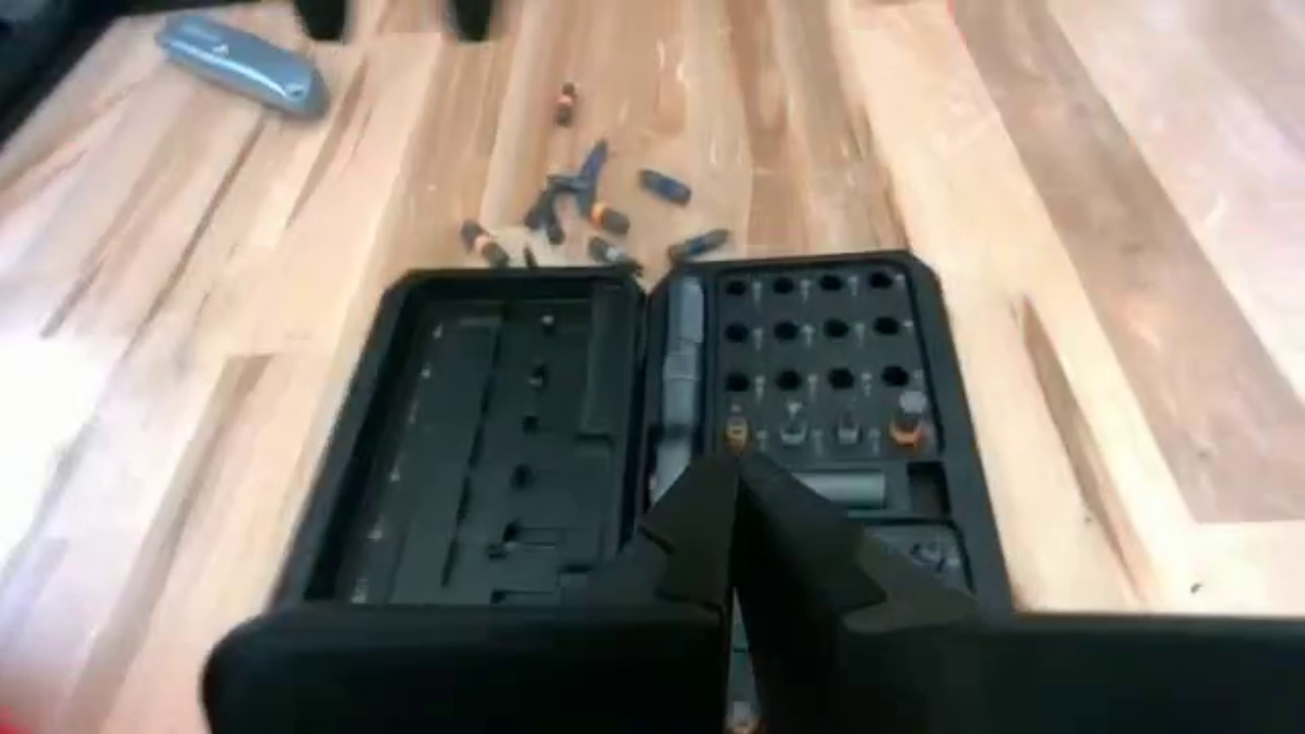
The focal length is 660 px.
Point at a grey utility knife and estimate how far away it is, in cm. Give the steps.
Location: (247, 64)
Edge pixels: (233, 93), (258, 37)
Apparent size = sqrt((258 - 233)^2 + (93 - 37)^2) = 61 px
Physical size: about 3.3 cm
Distance from the camera = focal length * physical size / apparent size = 660 * 3.3 / 61 = 35.7 cm
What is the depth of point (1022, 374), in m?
0.21
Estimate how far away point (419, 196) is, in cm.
29.6
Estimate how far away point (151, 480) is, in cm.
22.5
